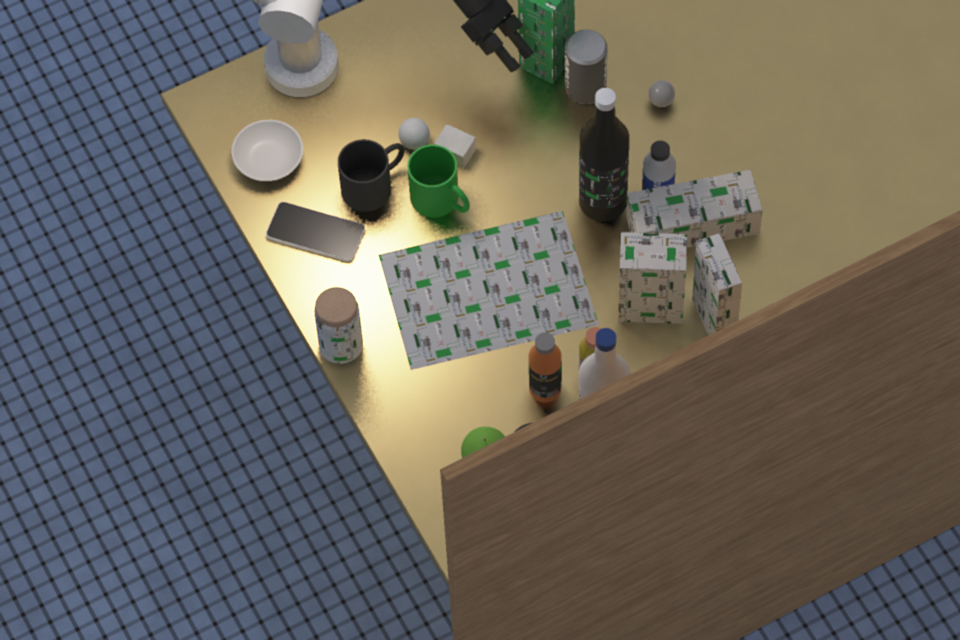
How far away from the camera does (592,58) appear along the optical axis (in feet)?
16.003

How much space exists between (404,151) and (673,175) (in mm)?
424

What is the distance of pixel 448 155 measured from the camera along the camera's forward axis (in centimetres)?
484.9

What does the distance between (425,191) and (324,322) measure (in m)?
0.296

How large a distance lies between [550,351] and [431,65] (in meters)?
0.640

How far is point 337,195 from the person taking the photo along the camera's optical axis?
4912 mm

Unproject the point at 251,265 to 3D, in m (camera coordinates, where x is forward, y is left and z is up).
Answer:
(5.678, 0.414, 0.099)

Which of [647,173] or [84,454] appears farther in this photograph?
[84,454]

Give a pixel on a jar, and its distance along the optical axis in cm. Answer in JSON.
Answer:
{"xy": [338, 325], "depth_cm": 466.2}

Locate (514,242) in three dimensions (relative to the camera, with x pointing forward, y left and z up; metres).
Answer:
(4.864, -0.054, 0.120)

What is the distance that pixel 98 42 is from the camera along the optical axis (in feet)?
19.412

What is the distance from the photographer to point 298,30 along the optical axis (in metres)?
4.842

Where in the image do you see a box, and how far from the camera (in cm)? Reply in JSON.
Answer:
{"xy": [715, 285], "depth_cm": 462.2}

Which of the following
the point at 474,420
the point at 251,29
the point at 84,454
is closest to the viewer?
the point at 474,420

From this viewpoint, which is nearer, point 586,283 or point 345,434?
point 586,283

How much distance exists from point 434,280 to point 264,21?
47.8cm

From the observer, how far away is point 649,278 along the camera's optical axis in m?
4.669

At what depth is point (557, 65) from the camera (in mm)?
4975

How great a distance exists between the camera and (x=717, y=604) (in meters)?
5.117
